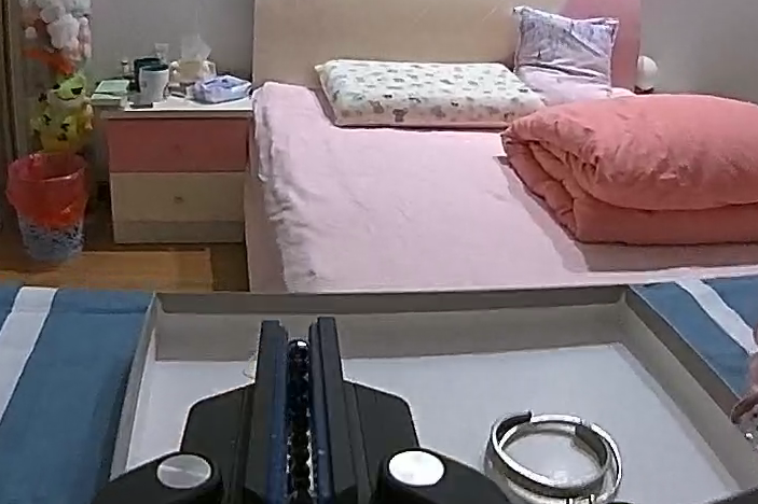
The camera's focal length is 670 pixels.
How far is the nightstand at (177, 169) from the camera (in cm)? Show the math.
Physical span ≈ 45.7 cm
Opposite edges: (177, 98), (177, 241)
Span in pixels = 241 − 98 = 143 px
Depth = focal length × physical span ÷ span in pixels = 670 × 45.7 ÷ 143 = 214.1 cm
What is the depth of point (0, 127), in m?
2.120
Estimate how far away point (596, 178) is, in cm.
119.6
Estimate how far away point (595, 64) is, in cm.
219.7
